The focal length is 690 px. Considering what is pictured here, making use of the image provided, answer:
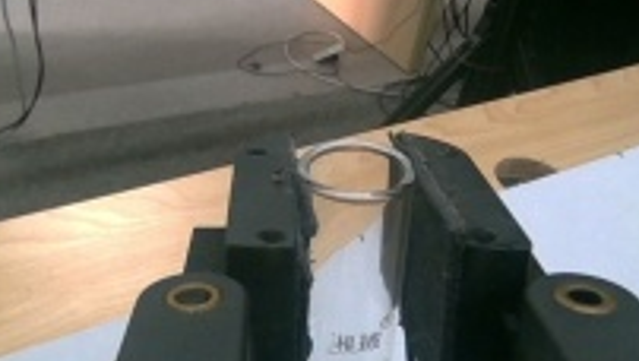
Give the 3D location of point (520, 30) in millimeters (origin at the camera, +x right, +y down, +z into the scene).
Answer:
(417, -314, 1467)

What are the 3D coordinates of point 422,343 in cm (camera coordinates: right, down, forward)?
(1.3, 2.1, 9.0)

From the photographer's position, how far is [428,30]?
1890 millimetres

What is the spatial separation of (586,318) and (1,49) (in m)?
1.940

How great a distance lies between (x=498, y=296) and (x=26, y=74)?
1810mm

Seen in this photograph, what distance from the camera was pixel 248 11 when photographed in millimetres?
2180

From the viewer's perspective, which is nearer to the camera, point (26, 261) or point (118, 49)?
point (26, 261)

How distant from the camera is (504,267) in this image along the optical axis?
0.080 meters

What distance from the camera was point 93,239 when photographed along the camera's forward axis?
34.5cm

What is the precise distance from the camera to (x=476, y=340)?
0.272 feet

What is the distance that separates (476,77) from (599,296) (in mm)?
1536

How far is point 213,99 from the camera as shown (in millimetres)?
1721

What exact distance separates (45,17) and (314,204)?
2097mm

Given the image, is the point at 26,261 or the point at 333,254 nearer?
the point at 333,254

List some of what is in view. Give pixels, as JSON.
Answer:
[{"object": "clear glass test tube", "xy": [355, 280]}]

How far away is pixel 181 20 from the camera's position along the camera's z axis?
206.2 cm

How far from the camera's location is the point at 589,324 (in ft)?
0.231
